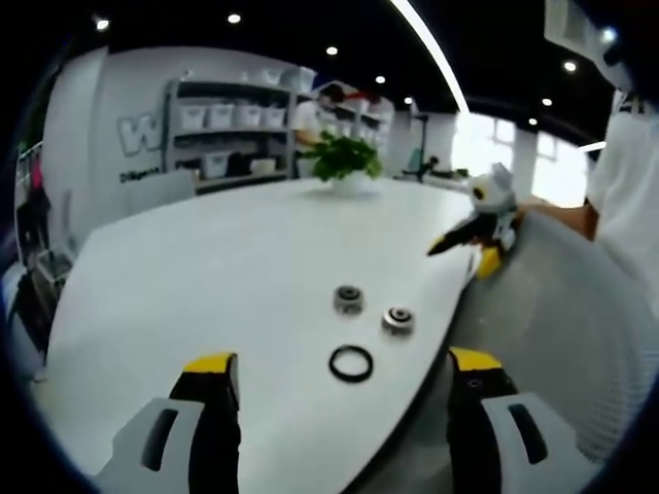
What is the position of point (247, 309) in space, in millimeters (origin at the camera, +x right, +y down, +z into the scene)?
(-123, 75, 276)

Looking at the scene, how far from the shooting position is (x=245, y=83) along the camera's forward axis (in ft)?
5.35

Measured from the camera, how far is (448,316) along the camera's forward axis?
0.28 metres

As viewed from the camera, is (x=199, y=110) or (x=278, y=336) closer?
(x=278, y=336)

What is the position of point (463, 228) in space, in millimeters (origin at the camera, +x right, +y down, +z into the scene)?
(219, -44, 334)

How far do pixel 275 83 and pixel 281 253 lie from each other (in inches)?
101.32

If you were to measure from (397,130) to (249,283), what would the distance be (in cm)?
544.9

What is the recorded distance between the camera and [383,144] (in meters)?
4.21

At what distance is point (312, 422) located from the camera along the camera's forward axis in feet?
0.48

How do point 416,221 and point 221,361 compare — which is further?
point 416,221

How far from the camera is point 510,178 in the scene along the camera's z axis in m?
0.25

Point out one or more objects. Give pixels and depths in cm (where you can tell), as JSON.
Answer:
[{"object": "potted plant", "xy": [340, 160], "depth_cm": 87.0}, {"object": "ring", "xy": [350, 363]}]

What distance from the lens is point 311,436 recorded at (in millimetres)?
135

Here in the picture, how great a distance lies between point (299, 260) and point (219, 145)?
2.53 metres

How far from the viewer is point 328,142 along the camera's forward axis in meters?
0.92

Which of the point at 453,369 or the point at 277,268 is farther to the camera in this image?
the point at 277,268

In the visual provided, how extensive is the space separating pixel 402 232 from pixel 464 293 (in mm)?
285

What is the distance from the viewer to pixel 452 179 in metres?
3.34
